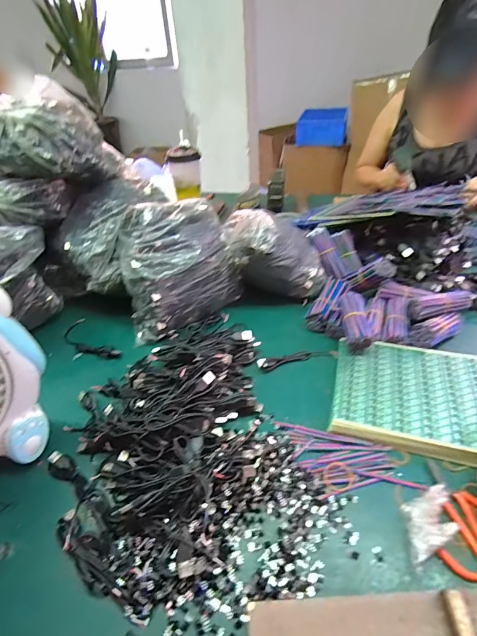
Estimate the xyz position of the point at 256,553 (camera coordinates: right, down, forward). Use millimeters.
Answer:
(18, 237, 362)

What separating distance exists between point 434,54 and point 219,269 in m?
0.75

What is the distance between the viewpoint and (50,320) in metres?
0.67

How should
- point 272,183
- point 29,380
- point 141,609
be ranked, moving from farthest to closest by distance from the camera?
point 272,183 > point 29,380 > point 141,609

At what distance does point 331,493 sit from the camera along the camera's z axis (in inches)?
15.85

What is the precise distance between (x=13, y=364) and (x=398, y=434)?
17.97 inches

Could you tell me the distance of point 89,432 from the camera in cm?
47.0

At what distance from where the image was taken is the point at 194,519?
379mm

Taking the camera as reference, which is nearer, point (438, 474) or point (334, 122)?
point (438, 474)

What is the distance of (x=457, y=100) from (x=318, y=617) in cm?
108.6

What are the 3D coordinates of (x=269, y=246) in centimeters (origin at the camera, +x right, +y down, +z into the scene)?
(5.1, -11.7, 59.3)

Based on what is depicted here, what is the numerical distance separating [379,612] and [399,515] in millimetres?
92

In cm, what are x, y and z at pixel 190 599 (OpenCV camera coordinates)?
(-4.5, 26.2, 33.5)

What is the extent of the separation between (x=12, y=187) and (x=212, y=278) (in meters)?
0.34

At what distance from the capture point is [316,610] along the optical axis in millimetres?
321

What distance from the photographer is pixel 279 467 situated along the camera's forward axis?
42.3 centimetres

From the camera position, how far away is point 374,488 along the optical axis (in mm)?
403

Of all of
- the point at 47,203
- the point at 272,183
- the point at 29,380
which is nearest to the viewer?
the point at 29,380

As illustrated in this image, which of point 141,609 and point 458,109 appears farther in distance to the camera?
point 458,109

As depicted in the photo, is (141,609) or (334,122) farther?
(334,122)

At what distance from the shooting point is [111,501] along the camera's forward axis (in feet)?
1.33

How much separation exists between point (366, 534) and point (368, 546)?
1.1 cm

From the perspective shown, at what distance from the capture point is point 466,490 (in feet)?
1.28
